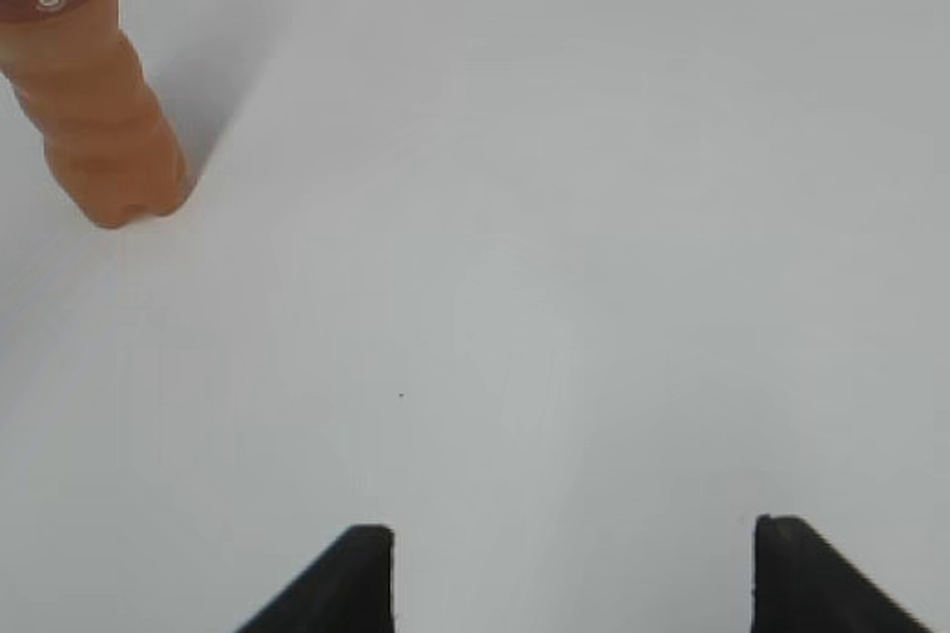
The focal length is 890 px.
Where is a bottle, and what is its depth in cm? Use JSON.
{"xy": [101, 128], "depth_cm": 41.4}
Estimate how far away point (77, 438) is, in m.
0.383
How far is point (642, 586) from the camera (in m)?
0.355
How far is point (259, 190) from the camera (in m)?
0.479
